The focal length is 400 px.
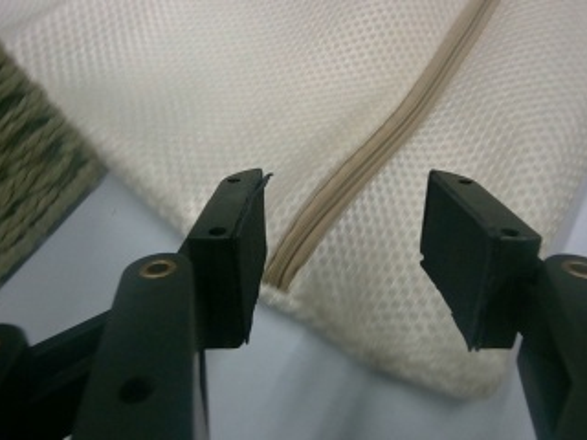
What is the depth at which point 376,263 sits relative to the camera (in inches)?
5.29

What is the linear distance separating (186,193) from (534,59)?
158mm

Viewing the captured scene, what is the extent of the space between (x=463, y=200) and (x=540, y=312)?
29 mm

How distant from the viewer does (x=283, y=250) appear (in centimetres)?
13.4

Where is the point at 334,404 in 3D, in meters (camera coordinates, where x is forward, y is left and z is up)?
(0.117, -0.012, -0.055)

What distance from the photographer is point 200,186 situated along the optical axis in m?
0.15

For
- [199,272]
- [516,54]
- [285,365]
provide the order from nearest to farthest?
[199,272] → [285,365] → [516,54]

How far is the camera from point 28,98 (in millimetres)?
129

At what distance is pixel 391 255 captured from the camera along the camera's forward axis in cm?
13.5

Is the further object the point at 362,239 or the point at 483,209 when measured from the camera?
the point at 362,239

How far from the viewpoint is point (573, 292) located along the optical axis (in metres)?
0.06

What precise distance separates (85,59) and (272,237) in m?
0.12

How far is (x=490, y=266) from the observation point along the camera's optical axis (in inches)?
2.92

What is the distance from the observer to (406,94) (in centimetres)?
16.6

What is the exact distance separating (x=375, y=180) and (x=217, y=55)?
98 millimetres

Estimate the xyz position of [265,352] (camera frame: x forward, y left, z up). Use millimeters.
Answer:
(127, 9, -42)

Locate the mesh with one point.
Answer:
[371,110]

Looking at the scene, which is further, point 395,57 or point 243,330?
point 395,57
